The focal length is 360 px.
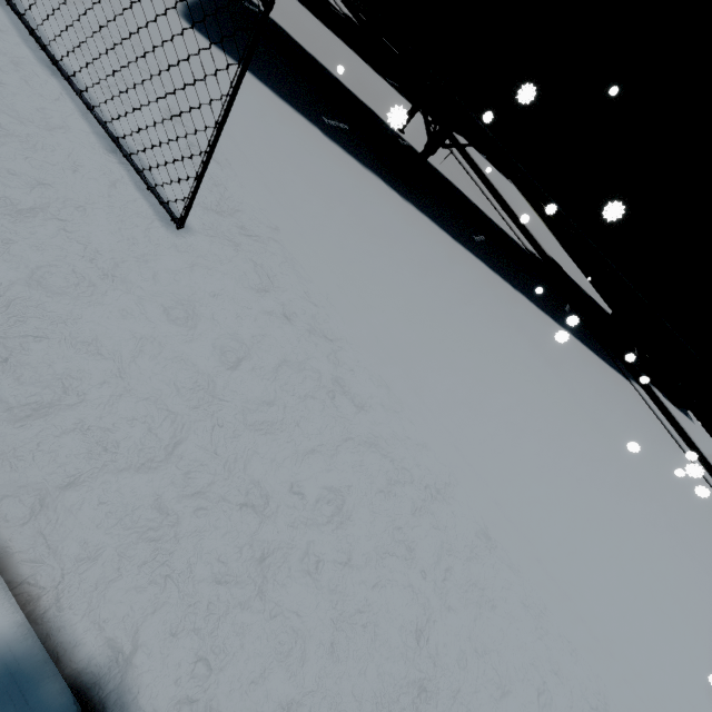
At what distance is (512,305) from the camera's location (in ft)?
21.5

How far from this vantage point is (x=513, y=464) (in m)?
3.87

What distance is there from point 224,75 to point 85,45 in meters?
1.73

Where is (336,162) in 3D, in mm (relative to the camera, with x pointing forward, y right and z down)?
(4922, -269, -2669)

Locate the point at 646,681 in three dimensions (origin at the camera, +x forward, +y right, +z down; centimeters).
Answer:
(343, 280, 313)

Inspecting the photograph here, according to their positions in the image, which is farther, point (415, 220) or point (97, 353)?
point (415, 220)

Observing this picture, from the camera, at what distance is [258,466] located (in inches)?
78.6

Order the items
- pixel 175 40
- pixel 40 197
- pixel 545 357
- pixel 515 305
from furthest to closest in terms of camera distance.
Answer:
1. pixel 515 305
2. pixel 545 357
3. pixel 175 40
4. pixel 40 197

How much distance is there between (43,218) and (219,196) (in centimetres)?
127

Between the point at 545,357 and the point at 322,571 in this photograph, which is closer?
the point at 322,571

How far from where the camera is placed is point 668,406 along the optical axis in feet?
30.9

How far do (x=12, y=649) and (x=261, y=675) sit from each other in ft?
3.07

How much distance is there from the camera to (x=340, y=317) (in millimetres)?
3291

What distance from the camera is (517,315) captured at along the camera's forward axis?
21.2ft

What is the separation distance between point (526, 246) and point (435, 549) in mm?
9279

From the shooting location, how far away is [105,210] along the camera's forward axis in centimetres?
220

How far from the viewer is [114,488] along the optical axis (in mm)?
1552

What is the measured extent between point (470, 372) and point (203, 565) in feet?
11.4

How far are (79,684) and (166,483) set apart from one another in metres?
0.71

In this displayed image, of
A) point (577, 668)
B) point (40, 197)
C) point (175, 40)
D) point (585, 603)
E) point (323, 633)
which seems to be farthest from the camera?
point (175, 40)

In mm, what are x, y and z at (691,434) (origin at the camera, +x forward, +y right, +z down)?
(9453, 8907, 2083)

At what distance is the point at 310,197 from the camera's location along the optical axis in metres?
4.02

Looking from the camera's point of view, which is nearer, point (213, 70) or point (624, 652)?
point (624, 652)
